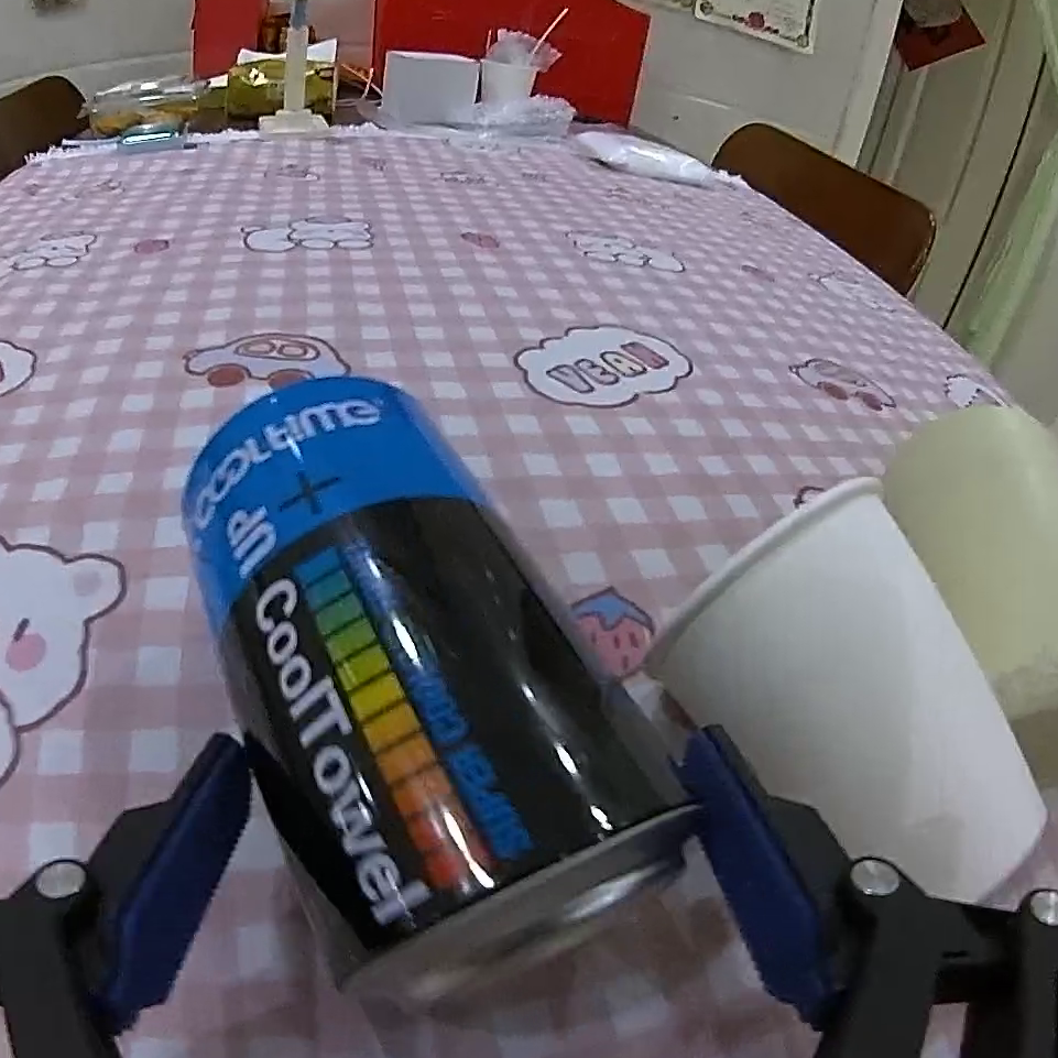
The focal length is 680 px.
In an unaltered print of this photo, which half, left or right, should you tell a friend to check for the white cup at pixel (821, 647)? right
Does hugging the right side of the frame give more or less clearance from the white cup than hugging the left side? less
